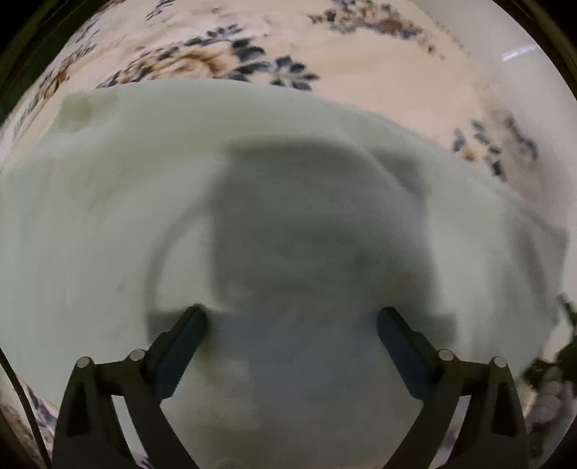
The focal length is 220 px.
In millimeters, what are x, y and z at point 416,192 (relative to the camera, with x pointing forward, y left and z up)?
(115, -77, 32)

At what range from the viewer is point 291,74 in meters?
0.141

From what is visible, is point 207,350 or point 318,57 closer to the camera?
point 207,350

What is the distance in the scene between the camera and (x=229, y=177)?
4.39 inches

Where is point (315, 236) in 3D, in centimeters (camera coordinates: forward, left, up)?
(10.9, -1.3, 0.5)

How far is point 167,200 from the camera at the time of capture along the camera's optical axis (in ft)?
0.354

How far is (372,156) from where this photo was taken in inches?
4.52

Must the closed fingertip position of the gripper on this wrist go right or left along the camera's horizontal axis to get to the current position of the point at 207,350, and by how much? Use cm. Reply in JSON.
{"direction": "left", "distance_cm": 4.3}

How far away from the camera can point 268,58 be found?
0.140 m

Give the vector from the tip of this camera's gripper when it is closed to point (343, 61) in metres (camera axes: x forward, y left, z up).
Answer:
(0.011, -0.048, 0.198)

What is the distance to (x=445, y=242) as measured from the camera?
0.112 m

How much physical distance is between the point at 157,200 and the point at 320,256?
0.310 feet

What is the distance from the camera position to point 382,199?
0.112 m

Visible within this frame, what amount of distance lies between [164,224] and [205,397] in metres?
0.100

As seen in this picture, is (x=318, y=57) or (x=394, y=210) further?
(x=318, y=57)

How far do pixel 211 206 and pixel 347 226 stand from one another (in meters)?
0.071

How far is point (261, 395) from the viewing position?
0.100m

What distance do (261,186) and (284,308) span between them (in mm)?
63

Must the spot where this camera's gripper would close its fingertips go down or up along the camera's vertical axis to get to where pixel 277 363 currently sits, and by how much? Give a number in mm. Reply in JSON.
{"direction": "down", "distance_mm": 26}

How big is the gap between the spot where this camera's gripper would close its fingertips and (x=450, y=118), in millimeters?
207

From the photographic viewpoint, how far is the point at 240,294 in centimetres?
10.7

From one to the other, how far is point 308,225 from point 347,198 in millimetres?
26

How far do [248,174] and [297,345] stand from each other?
3.66 inches

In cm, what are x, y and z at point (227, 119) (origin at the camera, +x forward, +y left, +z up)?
(11.4, 3.7, 7.6)
